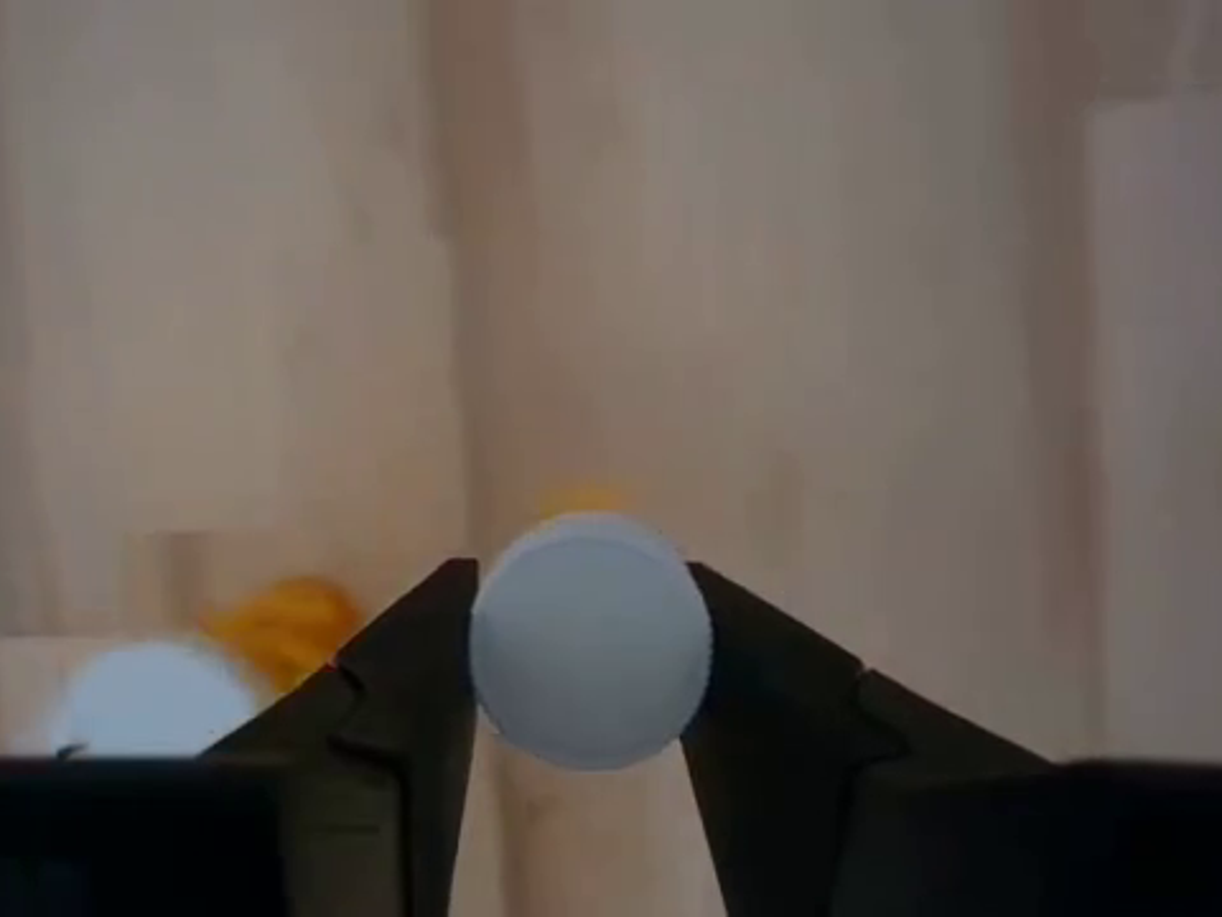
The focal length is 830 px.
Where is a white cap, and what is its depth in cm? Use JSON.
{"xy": [591, 635], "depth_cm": 8.6}
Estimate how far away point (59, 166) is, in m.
0.209
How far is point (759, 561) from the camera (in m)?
0.195
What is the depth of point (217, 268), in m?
0.206
